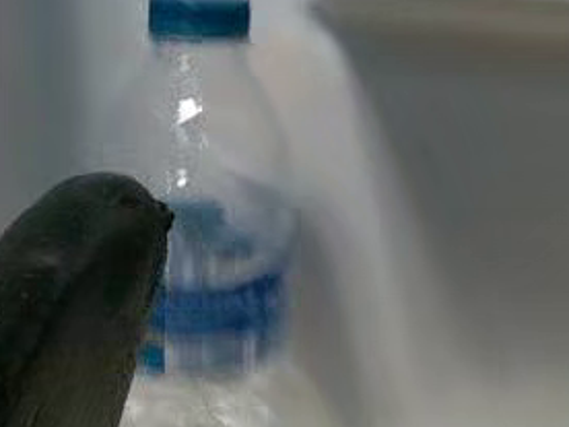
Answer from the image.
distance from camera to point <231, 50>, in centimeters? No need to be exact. Close to 28 centimeters.
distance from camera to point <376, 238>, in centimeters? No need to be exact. Close to 31 centimeters.
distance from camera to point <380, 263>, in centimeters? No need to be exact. Close to 31 centimeters.
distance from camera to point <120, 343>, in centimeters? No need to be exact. Close to 9 centimeters.
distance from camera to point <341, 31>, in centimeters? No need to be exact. Close to 28 centimeters.
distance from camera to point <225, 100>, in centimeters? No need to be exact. Close to 28 centimeters.
